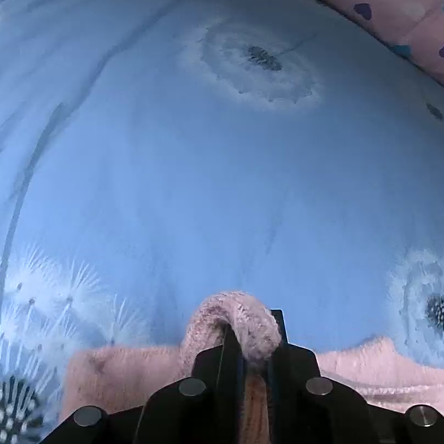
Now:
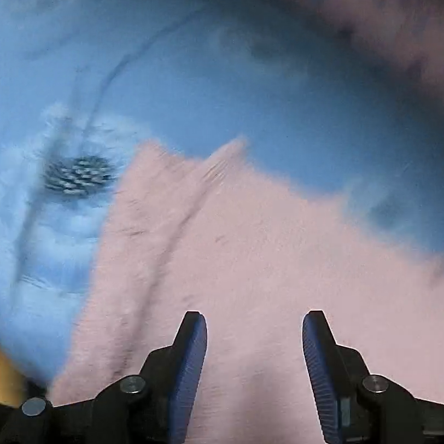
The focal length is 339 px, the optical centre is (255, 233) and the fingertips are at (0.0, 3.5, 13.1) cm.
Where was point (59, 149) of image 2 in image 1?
out of view
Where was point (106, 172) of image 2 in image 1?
[36, 413]
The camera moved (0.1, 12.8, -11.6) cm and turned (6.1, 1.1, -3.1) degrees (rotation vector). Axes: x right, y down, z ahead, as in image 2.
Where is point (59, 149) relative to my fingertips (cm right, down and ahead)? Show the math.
Same point in image 1: out of view, so can't triangulate
Depth ≈ 21.0 cm
Right of the camera ≈ -14.2 cm
Down from the camera ≈ -6.1 cm
From the fingertips = (right, down, depth) - fingertips = (-14.2, -6.1, 21.0) - (0.0, 3.5, 13.1) = (-14.2, -9.6, 7.9) cm
Would closing now pinch that exact spot? no
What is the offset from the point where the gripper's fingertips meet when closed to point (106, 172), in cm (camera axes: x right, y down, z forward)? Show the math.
Same point in image 1: (36, 413)
Lens distortion: too large to triangulate
Depth ≈ 22.2 cm
Right of the camera ≈ -10.6 cm
Down from the camera ≈ -4.4 cm
From the fingertips = (right, down, depth) - fingertips = (-10.6, -4.4, 22.2) - (0.0, 3.5, 13.1) = (-10.6, -7.9, 9.1) cm
Would closing now pinch that exact spot? no
